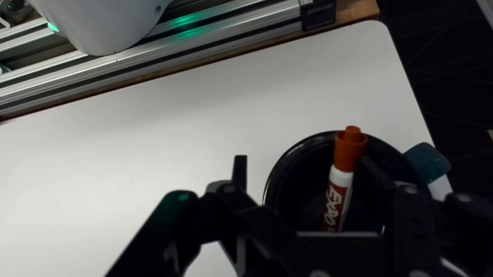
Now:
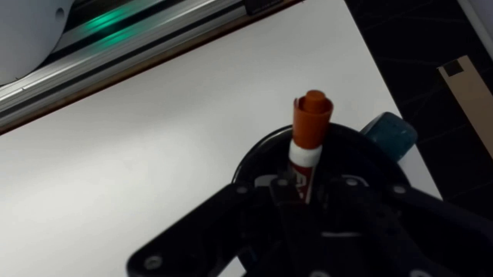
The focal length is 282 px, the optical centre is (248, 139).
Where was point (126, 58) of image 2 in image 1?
[197, 50]
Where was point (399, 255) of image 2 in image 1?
on the gripper
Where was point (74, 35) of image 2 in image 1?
[163, 27]
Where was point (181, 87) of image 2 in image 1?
[236, 80]
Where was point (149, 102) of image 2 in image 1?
[207, 89]
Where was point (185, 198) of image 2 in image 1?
[220, 170]
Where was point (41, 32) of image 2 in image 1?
[141, 20]
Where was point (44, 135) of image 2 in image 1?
[119, 103]
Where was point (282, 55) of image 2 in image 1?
[326, 65]
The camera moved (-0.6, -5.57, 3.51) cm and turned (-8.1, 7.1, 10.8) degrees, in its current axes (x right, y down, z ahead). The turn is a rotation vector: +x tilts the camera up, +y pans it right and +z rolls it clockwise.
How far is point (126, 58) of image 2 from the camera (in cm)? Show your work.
Match in image 1: (197, 50)
Lens distortion: small
Without the rotation = (197, 50) rotated by (8.1, -7.1, -10.8) degrees = (135, 16)
Disparity in y = 16 - 58 = -42 px
Pixels from centre = 16 - 139 = -123 px
Depth = (focal length * move down - pixels from centre * move ahead) / disparity = (282 * (-5.57) - (-123) * 3.51) / (-42) = (-1570.74 - (-431.73)) / (-42) = -1139.01 / (-42) = 27.1 cm
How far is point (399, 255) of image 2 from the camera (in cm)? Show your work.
Match in image 1: it moves with the camera, so can't triangulate
Depth by eye ~ 7.6 cm
